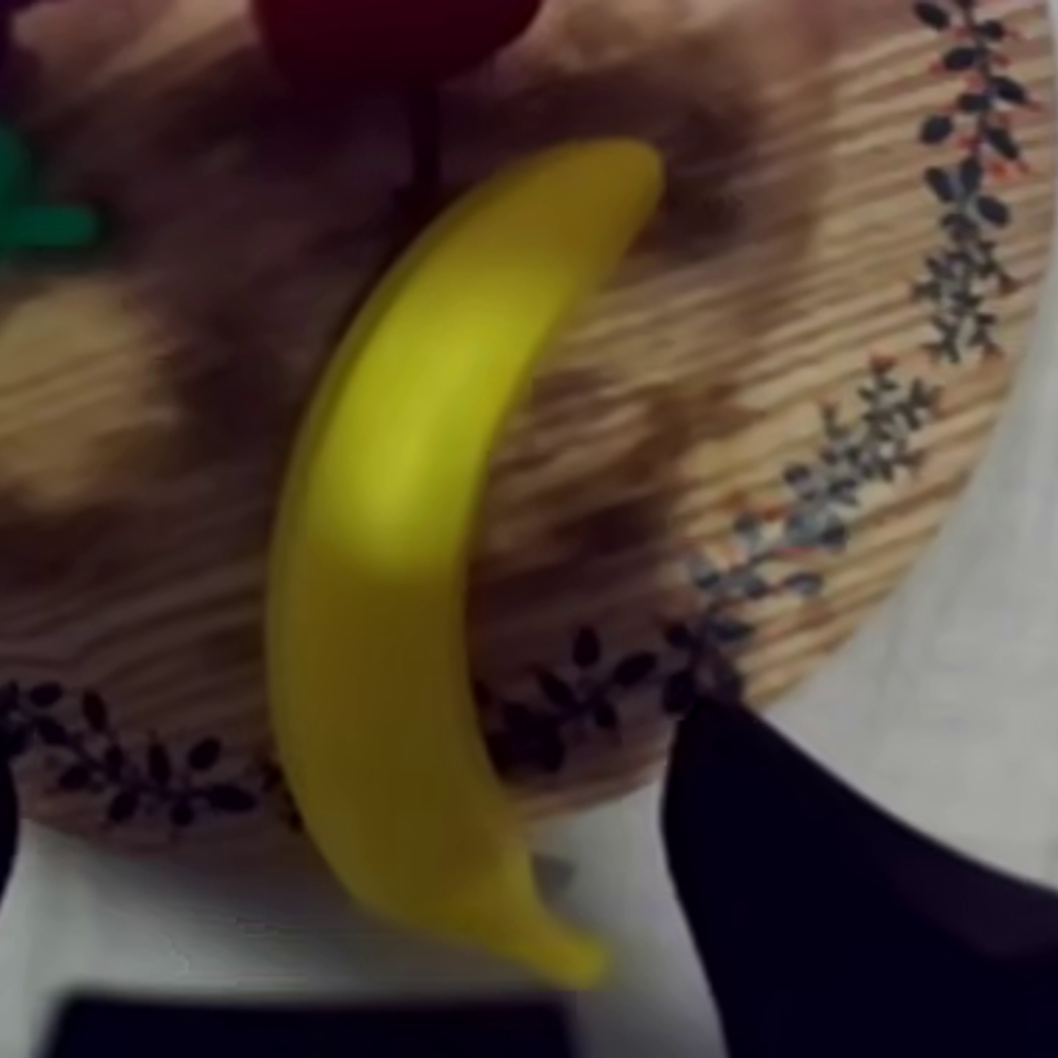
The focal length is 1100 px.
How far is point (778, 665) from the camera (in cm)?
19.2
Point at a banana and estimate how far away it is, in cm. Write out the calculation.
Location: (406, 808)
Edge pixels: (426, 933), (479, 190)
Size in pixels = √((479 − 426)² + (933 − 190)²) = 745 px
Actual size ≈ 12.3 cm
Distance = focal length × actual size ÷ size in pixels = 1100 × 12.3 ÷ 745 = 18.2 cm
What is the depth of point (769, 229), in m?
0.18
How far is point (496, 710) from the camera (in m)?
0.20
